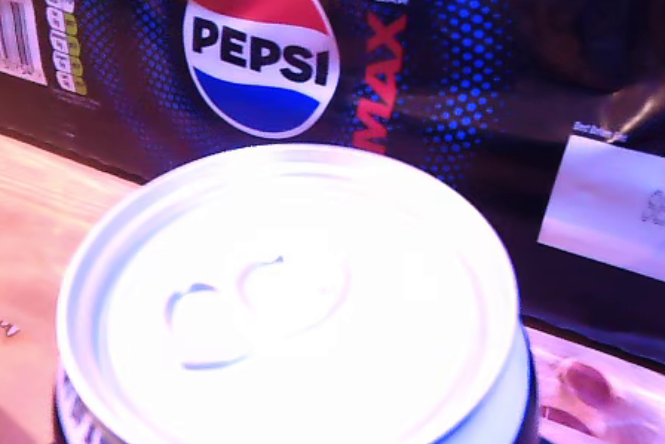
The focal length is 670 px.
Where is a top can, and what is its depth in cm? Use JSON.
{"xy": [288, 314], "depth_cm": 7.9}
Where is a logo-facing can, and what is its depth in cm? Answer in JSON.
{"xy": [296, 380], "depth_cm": 7.2}
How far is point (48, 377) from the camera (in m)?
0.22
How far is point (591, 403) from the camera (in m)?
0.20
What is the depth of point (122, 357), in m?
0.08
